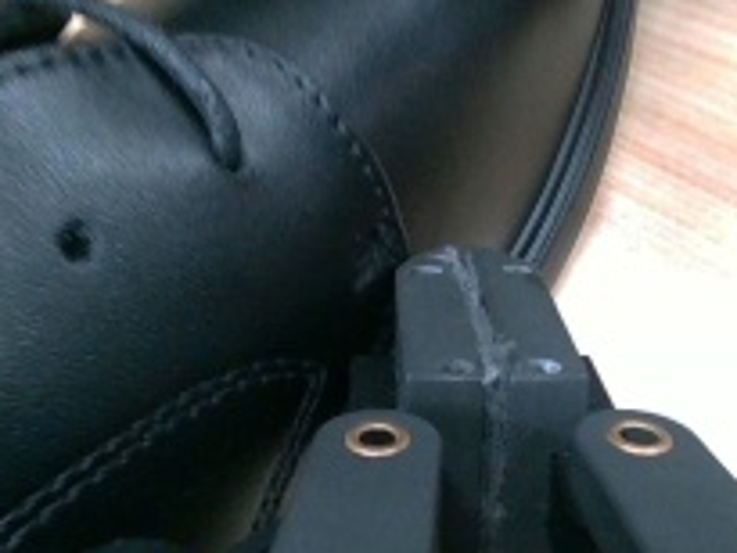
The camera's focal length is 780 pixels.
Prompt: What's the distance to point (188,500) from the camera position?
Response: about 8.6 centimeters

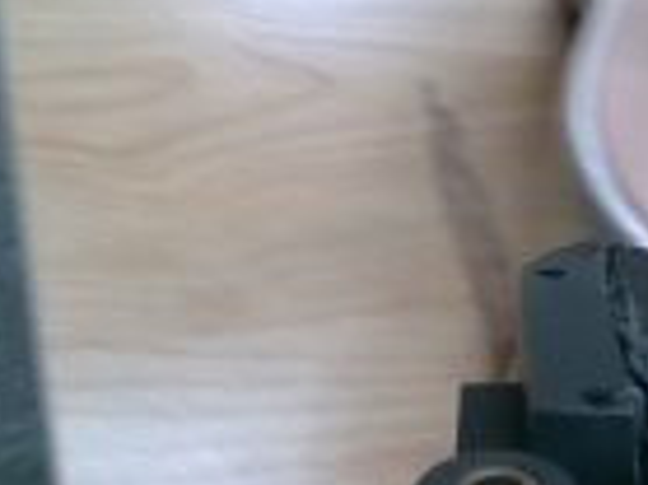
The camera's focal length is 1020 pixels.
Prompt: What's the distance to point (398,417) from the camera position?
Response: about 16.2 centimeters

